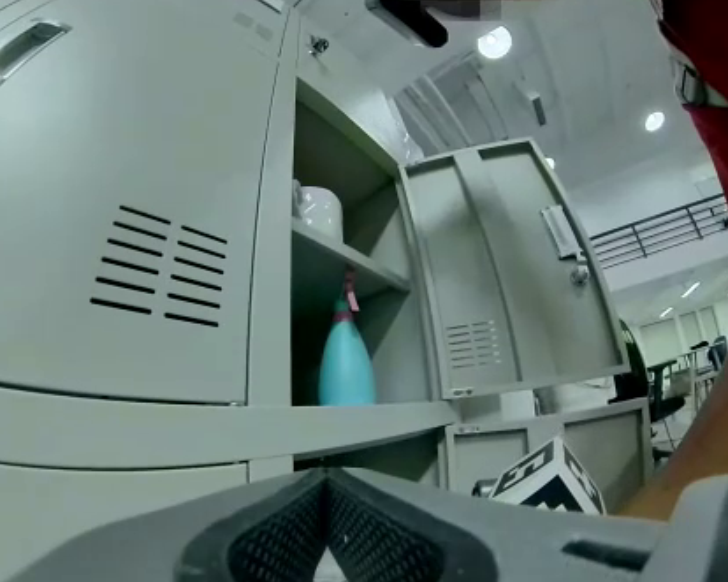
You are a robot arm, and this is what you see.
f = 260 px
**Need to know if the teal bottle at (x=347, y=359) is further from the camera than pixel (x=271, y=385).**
Yes

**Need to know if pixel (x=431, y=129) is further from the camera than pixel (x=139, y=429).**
Yes

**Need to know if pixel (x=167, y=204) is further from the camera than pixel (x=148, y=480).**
Yes

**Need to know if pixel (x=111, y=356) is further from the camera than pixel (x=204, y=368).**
No

